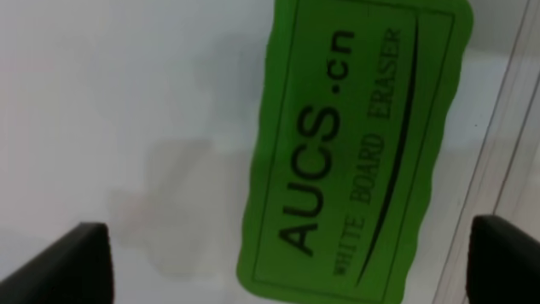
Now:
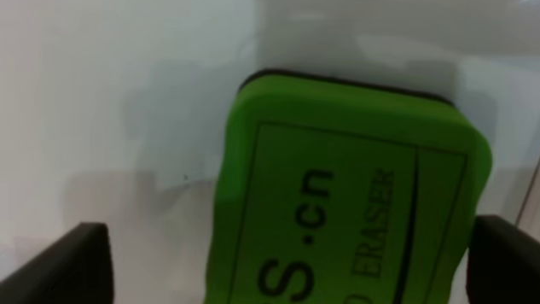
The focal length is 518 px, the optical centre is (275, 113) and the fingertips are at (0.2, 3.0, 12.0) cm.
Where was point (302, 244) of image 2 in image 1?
[331, 93]
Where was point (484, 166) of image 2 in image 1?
[467, 23]
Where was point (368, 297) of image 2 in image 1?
[380, 136]
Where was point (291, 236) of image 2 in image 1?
[323, 86]
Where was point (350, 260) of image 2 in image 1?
[366, 105]
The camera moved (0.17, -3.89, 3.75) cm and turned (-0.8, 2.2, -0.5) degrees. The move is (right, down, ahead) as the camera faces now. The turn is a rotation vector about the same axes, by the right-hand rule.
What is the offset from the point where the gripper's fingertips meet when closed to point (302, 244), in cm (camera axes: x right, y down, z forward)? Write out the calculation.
In image 1: (331, 93)
Lens distortion: small
Corrected for the turn = (331, 93) rotated by (0.8, -2.2, 0.5) degrees = (311, 86)
Shift in y = 86 - 244 = -158 px
Pixels from centre = 86 - 113 = -27 px
Depth = (focal length * move down - pixels from centre * move ahead) / shift = (518 * (-3.89) - (-27) * 3.75) / (-158) = (-2015.02 - (-101.25)) / (-158) = -1913.77 / (-158) = 12.1 cm
Right of the camera = (x - centre x) * depth / focal length = (302 - 275) * 12.1 / 518 = 0.6 cm
Down from the camera = (y - centre y) * depth / focal length = (244 - 113) * 12.1 / 518 = 3.1 cm
Offset = (right, down, depth) - fingertips = (0.6, 3.1, 12.1) - (0.2, 3.0, 12.0) = (0.4, 0.1, 0.1) cm
Would closing now pinch that exact spot? yes
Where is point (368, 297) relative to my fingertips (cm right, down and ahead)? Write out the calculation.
In image 1: (380, 136)
Lens distortion: small
Corrected for the turn = (380, 136) rotated by (0.8, -2.2, 0.5) degrees = (359, 129)
Shift in y = 129 - 297 = -168 px
Pixels from centre = 129 - 113 = 16 px
Depth = (focal length * move down - pixels from centre * move ahead) / shift = (518 * (-3.89) - 16 * 3.75) / (-168) = (-2015.02 - 60) / (-168) = -2075.02 / (-168) = 12.4 cm
Right of the camera = (x - centre x) * depth / focal length = (368 - 275) * 12.4 / 518 = 2.2 cm
Down from the camera = (y - centre y) * depth / focal length = (297 - 113) * 12.4 / 518 = 4.4 cm
Offset = (right, down, depth) - fingertips = (2.2, 4.4, 12.4) - (0.2, 3.0, 12.0) = (2.0, 1.4, 0.4) cm
Would closing now pinch that exact spot? maybe
